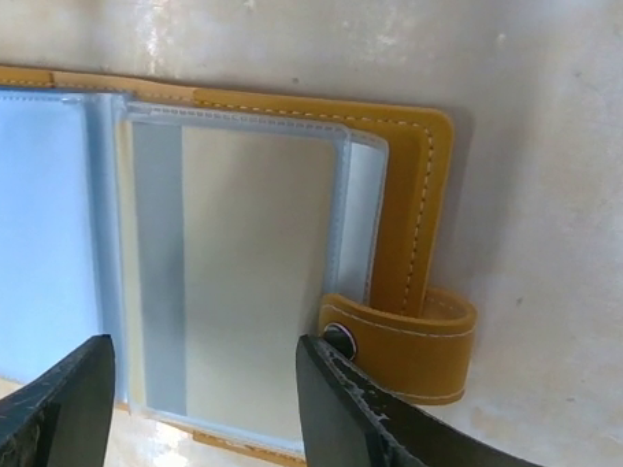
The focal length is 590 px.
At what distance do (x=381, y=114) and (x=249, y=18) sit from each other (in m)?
0.037

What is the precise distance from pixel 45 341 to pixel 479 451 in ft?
0.461

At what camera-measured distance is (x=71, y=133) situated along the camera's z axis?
15.0 cm

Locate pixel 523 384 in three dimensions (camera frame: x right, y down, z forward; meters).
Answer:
(0.049, 0.035, 0.144)

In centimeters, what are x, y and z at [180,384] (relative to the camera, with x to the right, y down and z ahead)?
(-3.8, 4.4, 16.7)

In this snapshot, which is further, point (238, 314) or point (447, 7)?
point (238, 314)

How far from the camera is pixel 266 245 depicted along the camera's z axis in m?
0.147

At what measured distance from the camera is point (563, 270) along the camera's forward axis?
0.439ft

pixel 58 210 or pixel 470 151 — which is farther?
pixel 58 210

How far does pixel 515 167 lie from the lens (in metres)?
0.130

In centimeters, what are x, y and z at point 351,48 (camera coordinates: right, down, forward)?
(0.8, -3.9, 13.1)

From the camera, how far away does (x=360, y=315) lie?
0.137 meters

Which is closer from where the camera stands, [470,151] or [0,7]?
[470,151]

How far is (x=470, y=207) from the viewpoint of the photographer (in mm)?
135

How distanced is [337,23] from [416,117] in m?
0.026

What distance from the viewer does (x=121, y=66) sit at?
0.147 m

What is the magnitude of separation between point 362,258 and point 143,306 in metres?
0.064

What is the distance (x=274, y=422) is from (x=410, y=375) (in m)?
0.047

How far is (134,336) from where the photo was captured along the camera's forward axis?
0.546 ft

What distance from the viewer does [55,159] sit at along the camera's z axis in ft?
0.504
